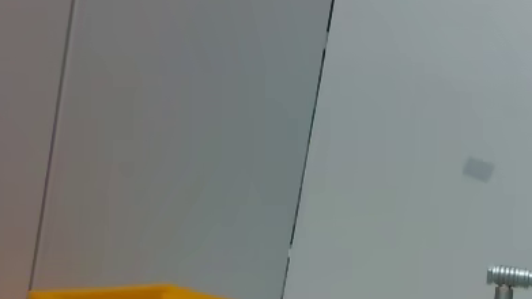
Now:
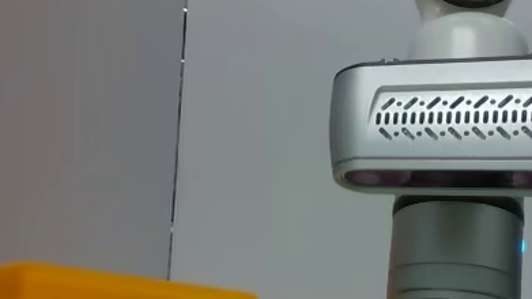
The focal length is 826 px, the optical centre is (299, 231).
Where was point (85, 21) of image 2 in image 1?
[237, 59]
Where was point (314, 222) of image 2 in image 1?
[433, 269]
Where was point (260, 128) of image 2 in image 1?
[388, 172]
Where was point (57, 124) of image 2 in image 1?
[202, 154]
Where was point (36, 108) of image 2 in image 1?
[185, 138]
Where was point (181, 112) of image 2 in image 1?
[312, 149]
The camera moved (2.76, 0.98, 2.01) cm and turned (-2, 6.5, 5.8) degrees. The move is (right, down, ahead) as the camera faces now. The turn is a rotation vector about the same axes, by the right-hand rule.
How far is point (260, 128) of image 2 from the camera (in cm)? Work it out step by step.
Match in image 1: (388, 172)
Lens distortion: small
With the camera's turn undone = (388, 172) rotated by (2, -6.5, -5.8) degrees = (286, 139)
Shift in x = 286 - 260 = 26 px
Pixels from centre = 286 - 299 = -13 px
Depth = (focal length * move right - pixels from centre * move ahead) / shift = (826 * 2.76 - (-13) * 2.01) / 26 = (2279.76 - (-26.13)) / 26 = 2305.89 / 26 = 88.7 cm
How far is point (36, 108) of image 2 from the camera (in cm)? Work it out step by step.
Match in image 1: (185, 138)
Lens distortion: small
With the camera's turn undone = (185, 138) rotated by (2, -6.5, -5.8) degrees = (76, 123)
Shift in x = 76 - 36 = 40 px
Pixels from centre = 76 - 299 = -223 px
Depth = (focal length * move right - pixels from centre * move ahead) / shift = (826 * 2.76 - (-223) * 2.01) / 40 = (2279.76 - (-448.23)) / 40 = 2727.99 / 40 = 68.2 cm
